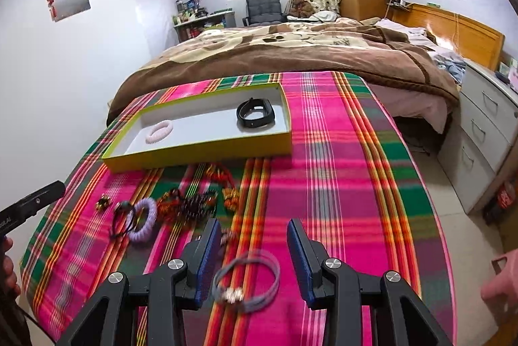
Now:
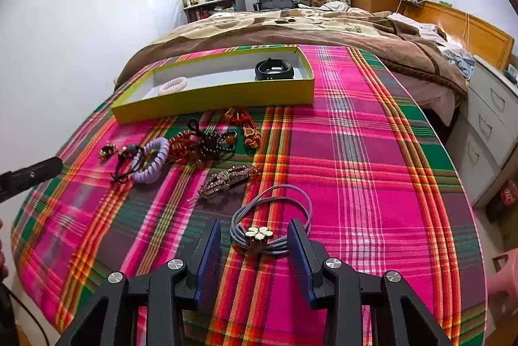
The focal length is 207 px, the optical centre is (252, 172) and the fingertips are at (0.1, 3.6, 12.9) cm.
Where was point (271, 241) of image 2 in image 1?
[245, 300]
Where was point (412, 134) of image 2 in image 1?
[392, 179]
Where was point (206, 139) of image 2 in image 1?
[189, 203]
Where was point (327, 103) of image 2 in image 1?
[306, 150]
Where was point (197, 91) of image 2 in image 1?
[180, 147]
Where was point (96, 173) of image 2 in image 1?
[95, 224]
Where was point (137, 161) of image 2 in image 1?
[131, 220]
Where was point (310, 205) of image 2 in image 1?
[279, 270]
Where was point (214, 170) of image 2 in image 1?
[198, 231]
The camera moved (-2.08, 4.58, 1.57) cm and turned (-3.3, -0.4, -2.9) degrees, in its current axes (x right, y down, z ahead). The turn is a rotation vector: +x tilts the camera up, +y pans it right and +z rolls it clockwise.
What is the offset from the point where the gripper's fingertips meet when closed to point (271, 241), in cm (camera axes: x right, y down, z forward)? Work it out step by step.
Match in image 1: (245, 300)
Lens distortion: too large to triangulate
Depth ≈ 12.6 cm
Right of the camera = (x - centre x) * depth / focal length = (271 - 252) * 12.6 / 207 = 1.2 cm
Down from the camera = (y - centre y) * depth / focal length = (241 - 172) * 12.6 / 207 = 4.2 cm
From the fingertips = (right, down, depth) - fingertips = (1.2, 4.2, 12.6) - (0.1, 3.6, 12.9) = (1.1, 0.6, -0.3) cm
Is that point where the fingertips would close? yes
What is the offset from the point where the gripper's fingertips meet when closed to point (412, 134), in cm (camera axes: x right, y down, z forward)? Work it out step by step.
Match in image 1: (392, 179)
Lens distortion: too large to triangulate
Depth ≈ 17.5 cm
Right of the camera ≈ 17.8 cm
Down from the camera ≈ -4.2 cm
From the fingertips = (right, down, depth) - fingertips = (17.8, -4.2, 17.5) - (0.1, 3.6, 12.9) = (17.7, -7.8, 4.6) cm
Is that point where the fingertips would close? no
